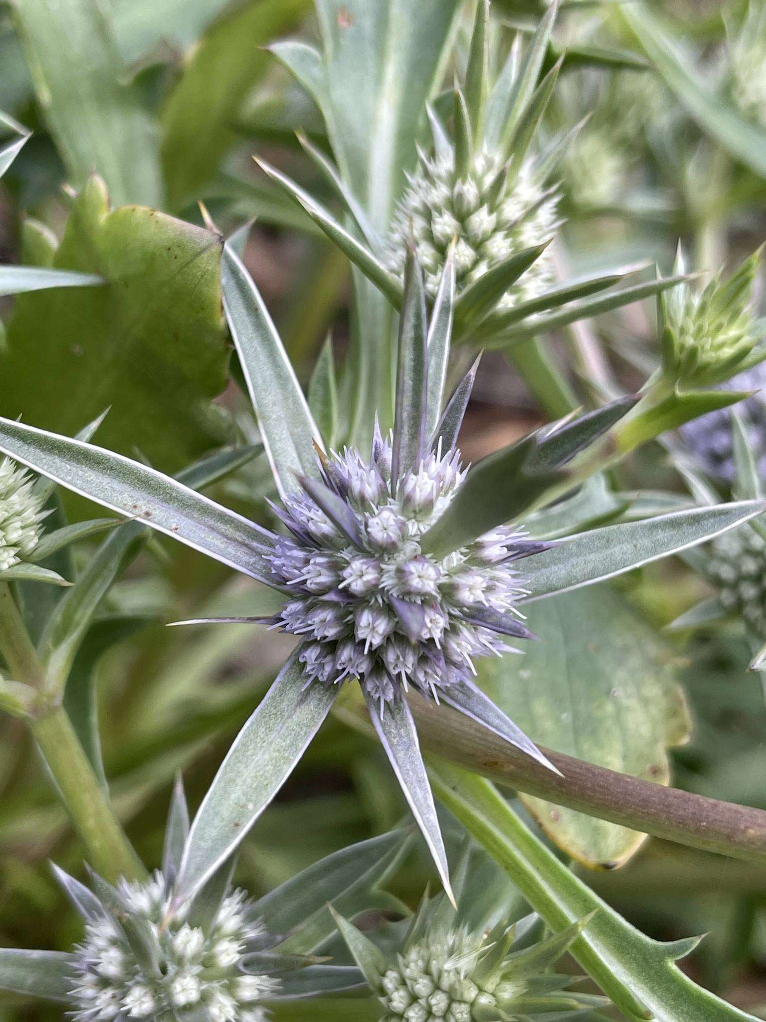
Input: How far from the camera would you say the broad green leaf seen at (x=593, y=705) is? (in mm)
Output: 97 millimeters.
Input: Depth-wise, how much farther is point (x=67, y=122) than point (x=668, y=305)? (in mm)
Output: 21 millimeters.
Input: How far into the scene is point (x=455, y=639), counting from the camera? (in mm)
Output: 74 millimeters.
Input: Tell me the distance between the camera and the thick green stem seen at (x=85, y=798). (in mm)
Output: 82 millimeters.
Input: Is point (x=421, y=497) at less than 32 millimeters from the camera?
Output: No.
